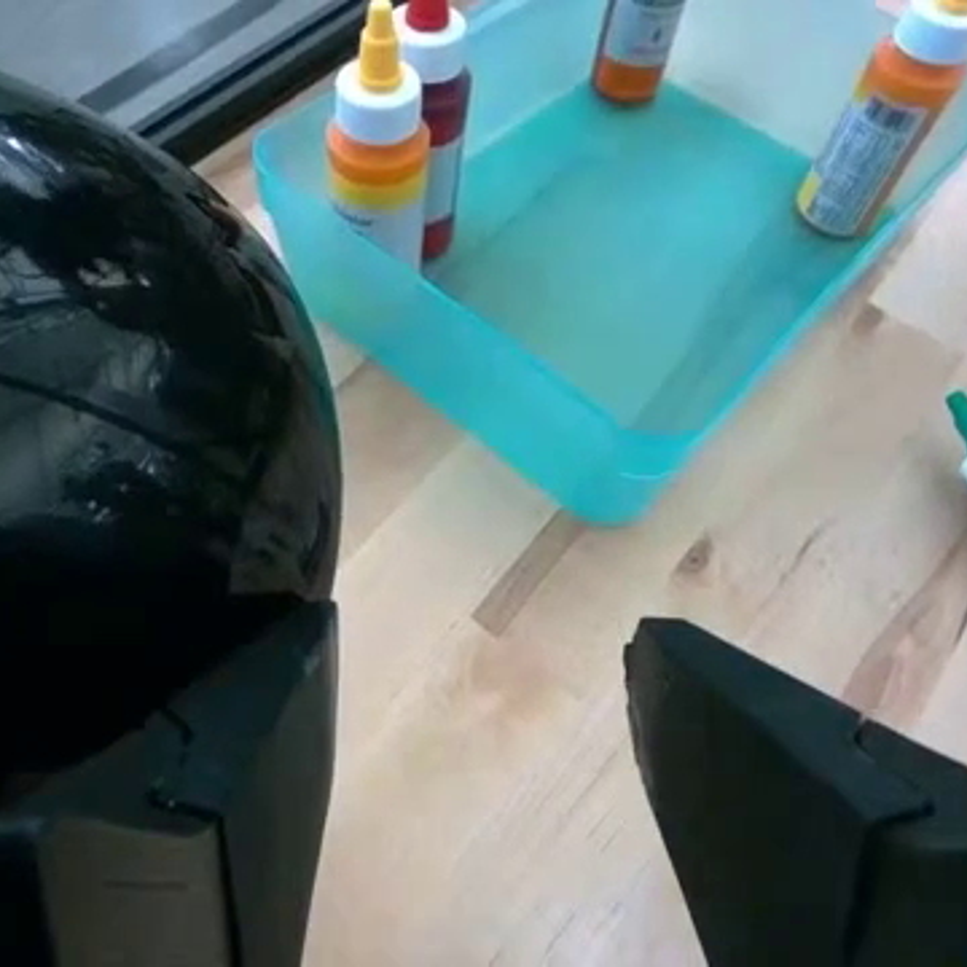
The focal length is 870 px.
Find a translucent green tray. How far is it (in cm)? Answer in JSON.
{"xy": [637, 278], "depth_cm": 36.5}
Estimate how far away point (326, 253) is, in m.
0.302
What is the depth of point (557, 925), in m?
0.238
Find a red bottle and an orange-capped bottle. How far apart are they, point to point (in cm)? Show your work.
Red bottle: at (447, 116), depth ≈ 30.6 cm
Orange-capped bottle: at (914, 76), depth ≈ 31.7 cm
Gap across the image ≈ 17.4 cm
Depth gap = 31.7 − 30.6 = 1.1 cm
Straight-line distance = √(gap across the image² + depth gap²) = √(17.4² + 1.1²) = 17.4 cm
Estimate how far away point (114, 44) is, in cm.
40.9
